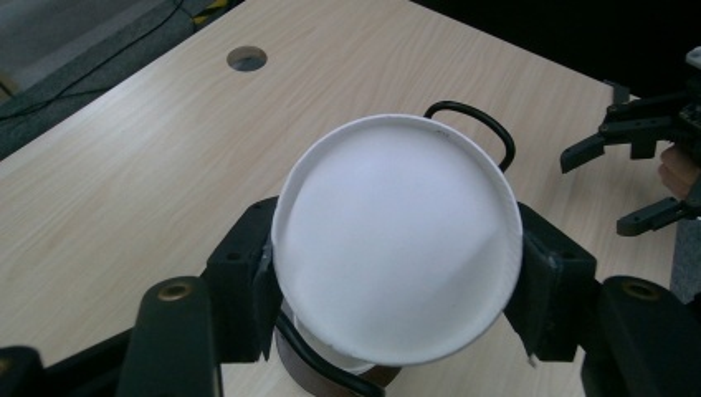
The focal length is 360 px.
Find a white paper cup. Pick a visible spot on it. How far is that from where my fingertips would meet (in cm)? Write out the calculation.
Where the fingertips would meet: pixel (381, 222), depth ≈ 11.4 cm
White paper cup: pixel (397, 219), depth ≈ 8.1 cm
Ahead = object depth - fingertip depth = 8.1 - 11.4 = -3.3 cm
Right of the fingertips ≈ 0.1 cm
Down from the fingertips ≈ -0.3 cm
Total distance = √(ahead² + right² + down²) = √((-3.3)² + 0.1² + (-0.3)²) = 3.3 cm
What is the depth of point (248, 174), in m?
0.36
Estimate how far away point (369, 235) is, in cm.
8.1
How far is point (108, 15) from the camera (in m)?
1.42
